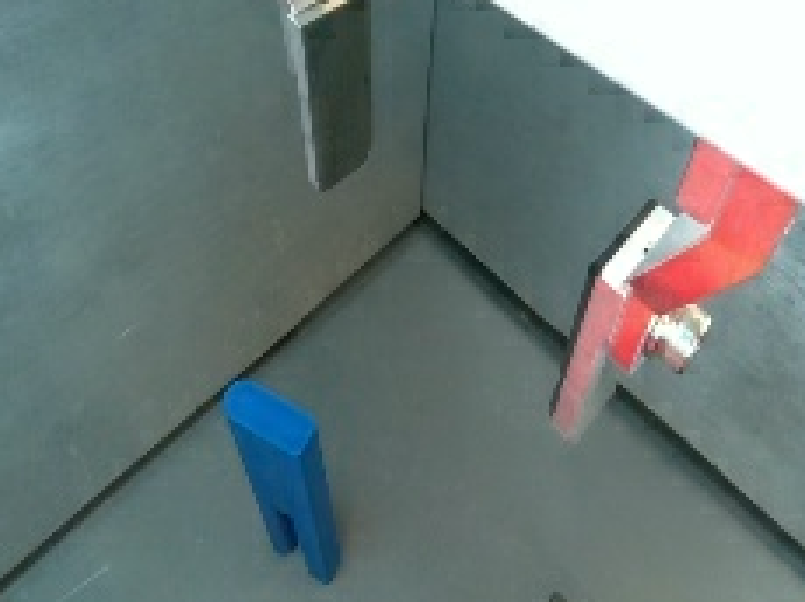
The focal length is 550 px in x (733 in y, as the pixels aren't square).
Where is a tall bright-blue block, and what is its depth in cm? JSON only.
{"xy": [281, 481], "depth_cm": 23.0}
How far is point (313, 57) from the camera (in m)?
0.114
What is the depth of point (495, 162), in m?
0.380
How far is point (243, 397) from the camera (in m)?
0.222
